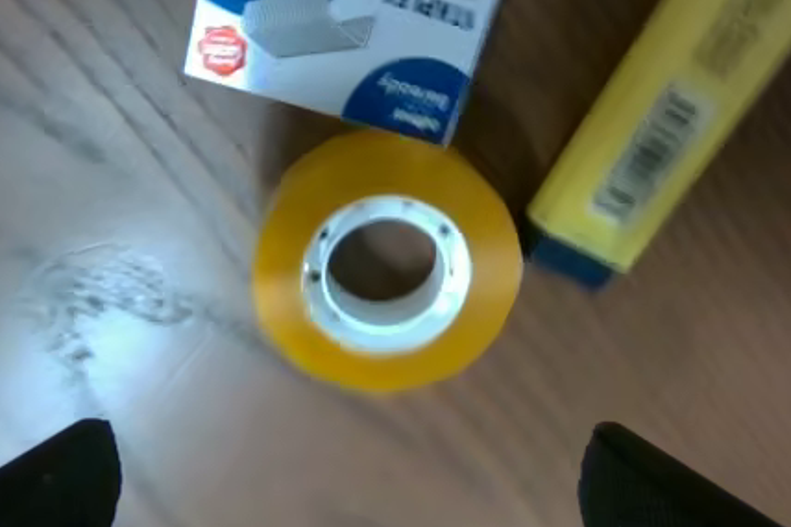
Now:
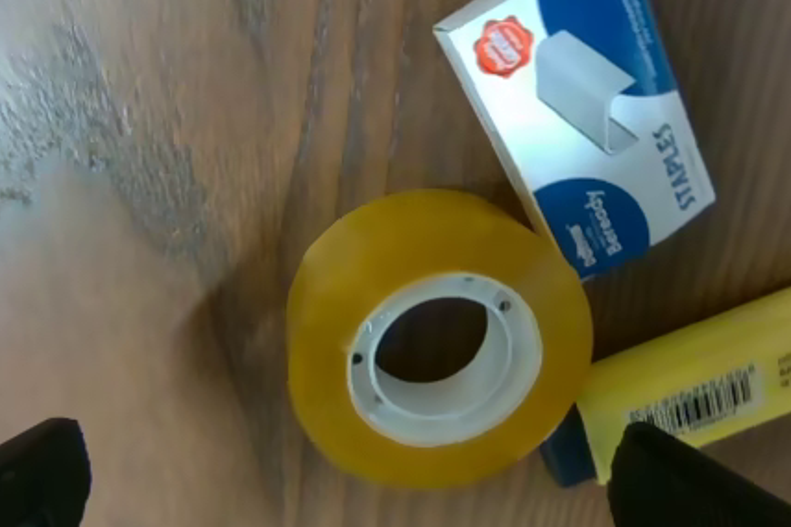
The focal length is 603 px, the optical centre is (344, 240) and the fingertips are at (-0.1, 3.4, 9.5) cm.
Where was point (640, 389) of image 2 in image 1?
[583, 177]
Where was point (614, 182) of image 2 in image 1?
[389, 59]
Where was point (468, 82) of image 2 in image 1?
[231, 87]
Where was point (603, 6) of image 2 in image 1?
out of view
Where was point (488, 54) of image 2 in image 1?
[218, 63]
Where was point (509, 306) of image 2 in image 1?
[409, 203]
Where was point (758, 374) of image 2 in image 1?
[684, 84]
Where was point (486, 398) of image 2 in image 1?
[448, 274]
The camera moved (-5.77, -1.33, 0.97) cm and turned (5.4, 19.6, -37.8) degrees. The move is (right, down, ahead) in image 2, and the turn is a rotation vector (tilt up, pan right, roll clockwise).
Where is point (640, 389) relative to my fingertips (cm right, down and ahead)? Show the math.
In image 1: (583, 177)
Lens distortion: small
Without the rotation = (583, 177) rotated by (-5.4, -19.6, 37.8) degrees = (351, 318)
Disparity in x = 351 - 640 = -289 px
Pixels from centre = 351 - 344 = 7 px
Depth = (focal length × move right - pixels from centre × move ahead) / disparity = (603 × (-5.77) - 7 × 0.97) / (-289) = (-3479.31 - 6.79) / (-289) = -3486.1 / (-289) = 12.1 cm
Right of the camera = (x - centre x) × depth / focal length = (640 - 344) × 12.1 / 603 = 5.9 cm
Down from the camera = (y - centre y) × depth / focal length = (389 - 240) × 12.1 / 603 = 3.0 cm
From the fingertips = (right, down, depth) - fingertips = (5.9, 3.0, 12.1) - (-0.1, 3.4, 9.5) = (6.0, -0.4, 2.6) cm
Between the fingers? no
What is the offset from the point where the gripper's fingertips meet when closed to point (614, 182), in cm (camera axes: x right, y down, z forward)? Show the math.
In image 1: (389, 59)
Lens distortion: small
Without the rotation = (389, 59) rotated by (-5.4, -19.6, 37.8) degrees = (279, 114)
Disparity in x = 279 - 614 = -335 px
Pixels from centre = 279 - 344 = -65 px
Depth = (focal length × move right - pixels from centre × move ahead) / disparity = (603 × (-5.77) - (-65) × 0.97) / (-335) = (-3479.31 - (-63.05)) / (-335) = -3416.26 / (-335) = 10.2 cm
Right of the camera = (x - centre x) × depth / focal length = (614 - 344) × 10.2 / 603 = 4.6 cm
Down from the camera = (y - centre y) × depth / focal length = (182 - 240) × 10.2 / 603 = -1.0 cm
From the fingertips = (right, down, depth) - fingertips = (4.6, -1.0, 10.2) - (-0.1, 3.4, 9.5) = (4.7, -4.4, 0.7) cm
Between the fingers? no
